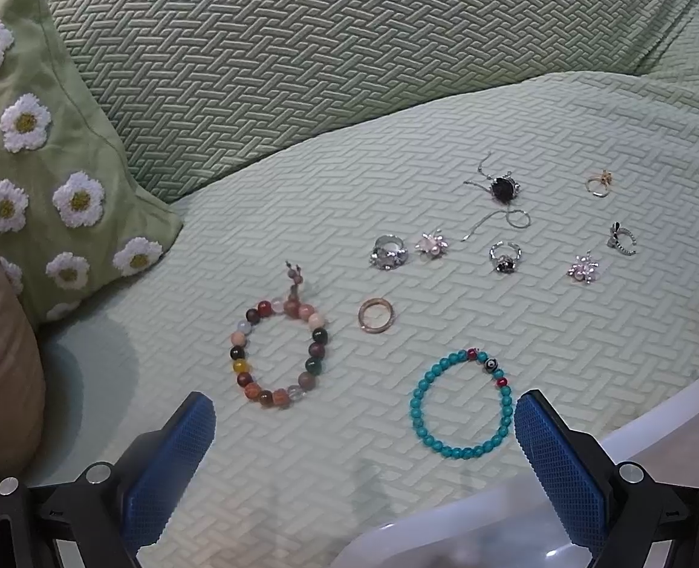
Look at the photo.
Depth estimate for point (97, 164), please.
A. 35.9 centimeters B. 25.3 centimeters C. 72.2 centimeters D. 50.9 centimeters
-> B.
checking depth order, point (653, 411) or point (156, 487) nearer the camera?
A. point (653, 411) B. point (156, 487)
-> B.
How far do you reckon point (156, 487) is from point (360, 250)?
A. 21.4 centimeters B. 31.3 centimeters
-> A.
From this vantage point, how far off is point (137, 366)?
A. 26.1 centimeters B. 41.9 centimeters C. 10.1 centimeters D. 16.3 centimeters
-> A.
Guess how far point (437, 494) is from the lens.
A. 17.4 centimeters B. 10.8 centimeters C. 27.8 centimeters
-> A.
Give me the range from the camera to point (360, 250).
A. 38.4 centimeters B. 26.4 centimeters
-> B.
Not the pixel distance, the real one: how far is point (437, 494) from point (493, 176)?
A. 23.0 centimeters B. 48.1 centimeters
-> A.
distance from camera to point (493, 176)?
A. 26.8 centimeters B. 13.4 centimeters C. 6.7 centimeters
-> A.
